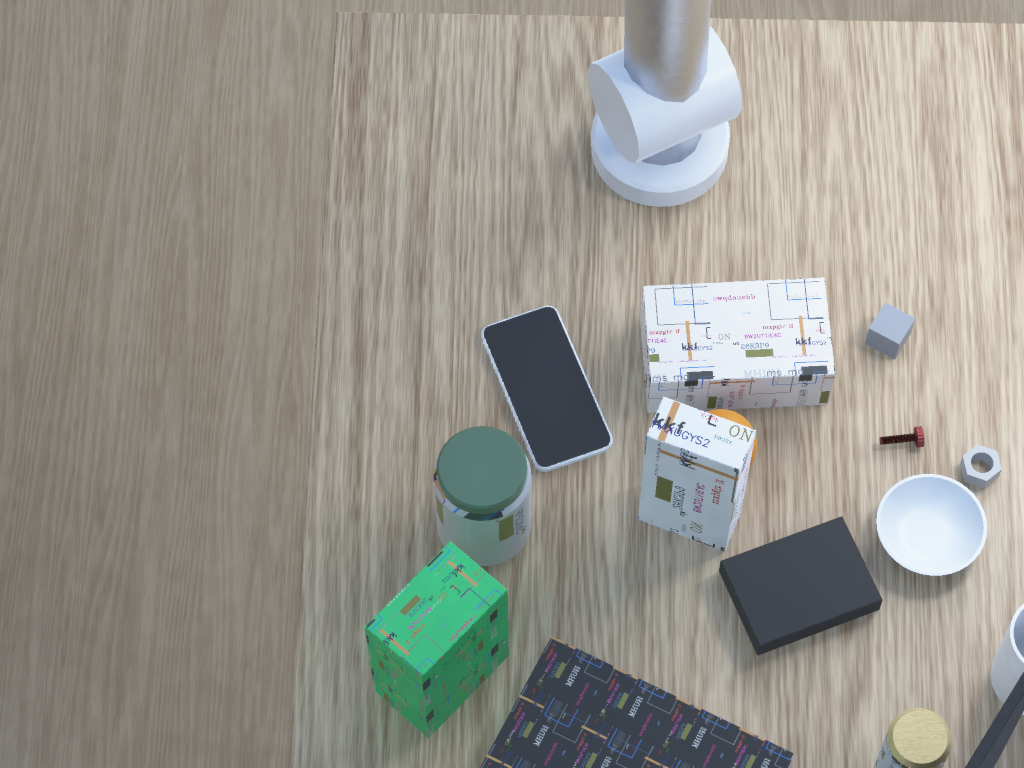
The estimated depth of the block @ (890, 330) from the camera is 2.44 metres.
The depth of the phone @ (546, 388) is 2.44 metres.
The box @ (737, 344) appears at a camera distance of 2.39 metres.
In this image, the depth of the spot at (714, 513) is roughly 2.31 metres.
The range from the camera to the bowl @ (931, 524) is 2.38 metres.
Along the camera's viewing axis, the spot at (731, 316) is 2.41 metres out.
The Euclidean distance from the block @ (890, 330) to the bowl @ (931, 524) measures 0.19 metres.
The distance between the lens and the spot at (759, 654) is 2.33 metres.
